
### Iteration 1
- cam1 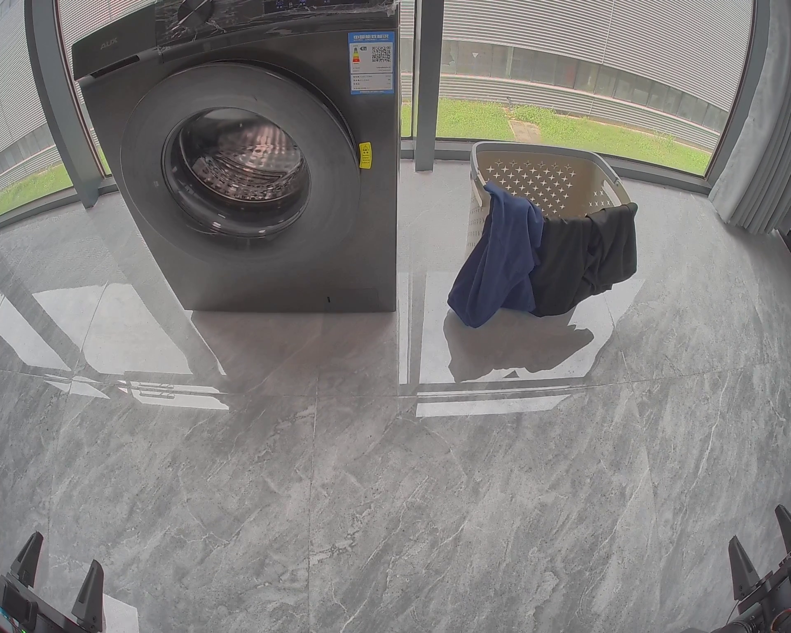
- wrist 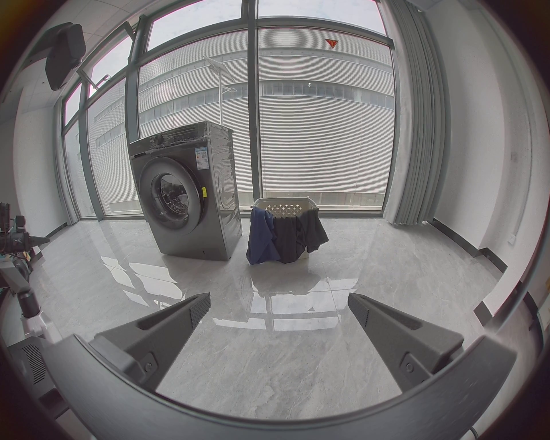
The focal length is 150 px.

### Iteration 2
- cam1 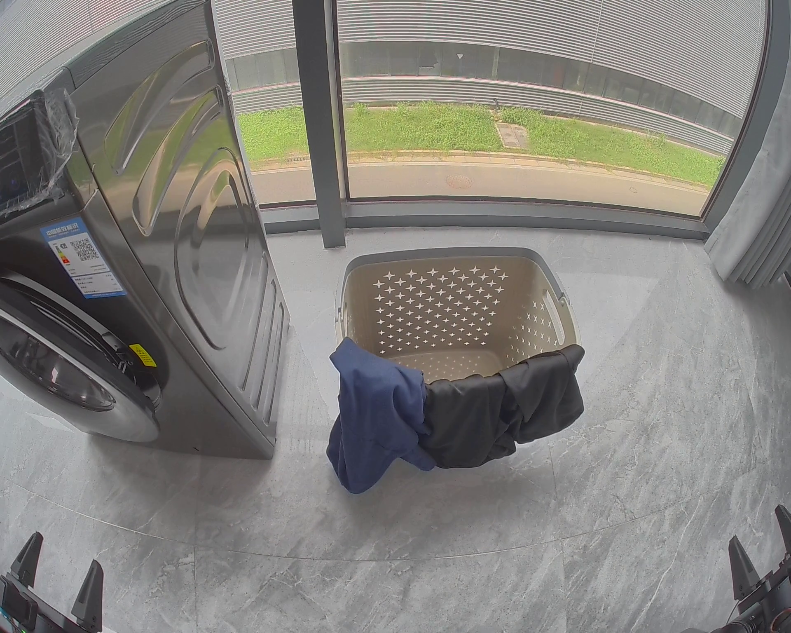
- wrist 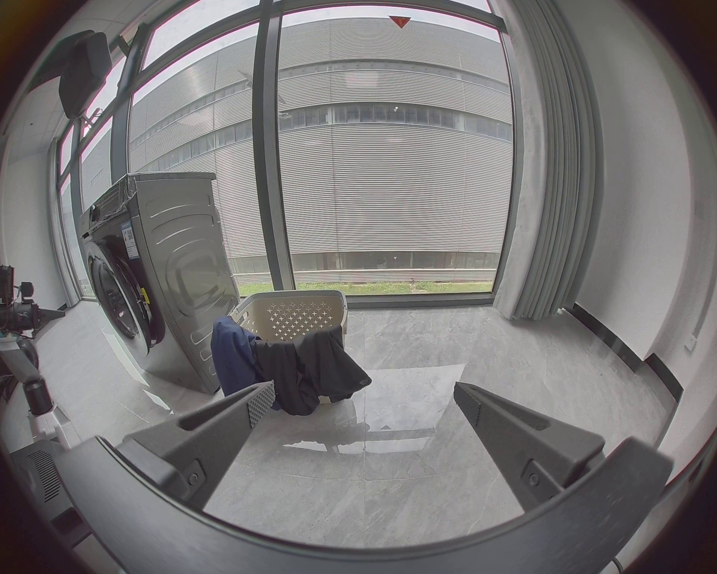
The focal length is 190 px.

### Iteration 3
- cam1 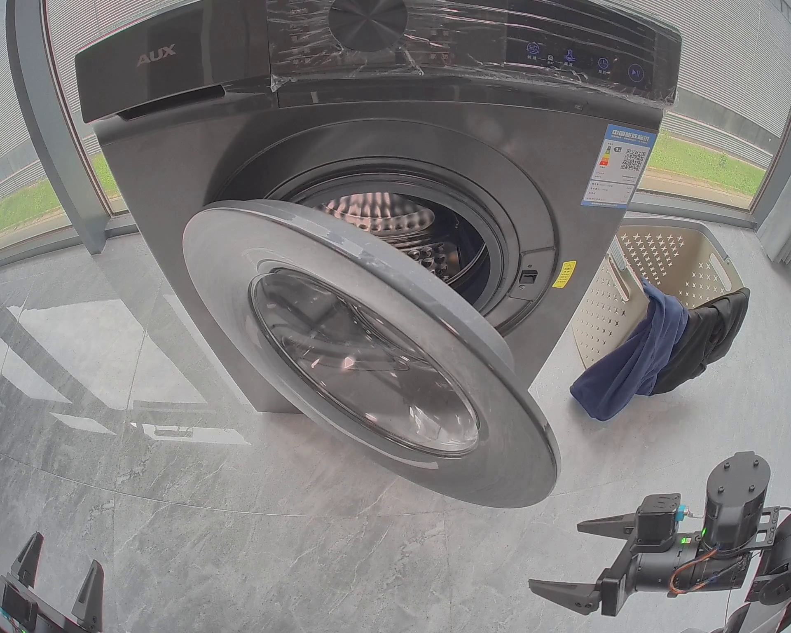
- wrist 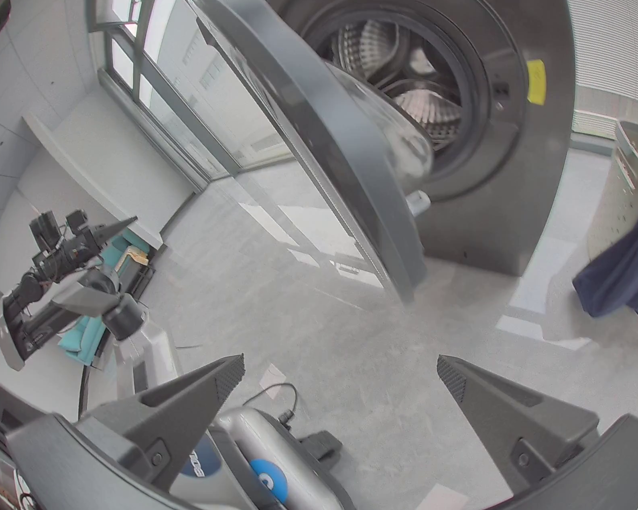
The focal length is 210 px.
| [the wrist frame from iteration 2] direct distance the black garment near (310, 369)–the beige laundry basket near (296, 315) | 30.7 centimetres |
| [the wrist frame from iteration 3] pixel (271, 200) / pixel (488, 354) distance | 145.8 centimetres |
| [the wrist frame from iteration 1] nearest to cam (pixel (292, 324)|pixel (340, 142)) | Pixel (292, 324) |
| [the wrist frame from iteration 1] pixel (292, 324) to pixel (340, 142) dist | 153.3 centimetres |
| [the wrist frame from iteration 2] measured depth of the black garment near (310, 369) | 47.7 centimetres |
